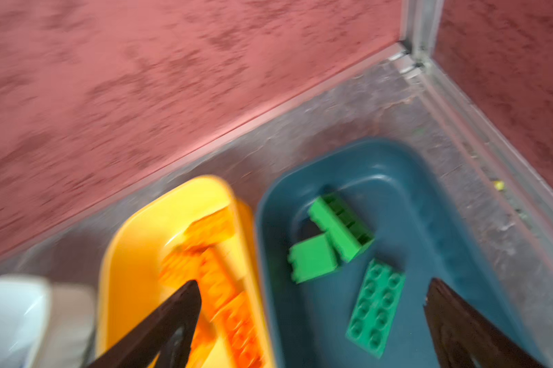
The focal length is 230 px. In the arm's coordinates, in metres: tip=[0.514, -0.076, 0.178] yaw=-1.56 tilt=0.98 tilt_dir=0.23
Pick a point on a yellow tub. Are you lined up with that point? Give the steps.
Yellow tub: at (132, 292)
Going straight down, the gripper lands at: (357, 292)
Error right in the image ≈ -0.246 m
Error up in the image ≈ 0.002 m
Image right, in the arm's axes = (cos(yaw), sin(yaw)) = (cos(-1.56), sin(-1.56)) = (0.011, -1.000)
Image up, in the arm's axes = (-sin(yaw), cos(yaw)) = (1.000, 0.011)
Move = error right × image right + error up × image up = -0.246 × (0.011, -1.000) + 0.002 × (1.000, 0.011) = (-0.001, 0.246) m
New position = tip + move = (0.514, -0.076) + (-0.001, 0.246) = (0.513, 0.170) m
Length of the move = √((-0.001)² + 0.246²) = 0.246 m
Lined up (within 0.02 m)? 0.246 ≥ 0.02, so no
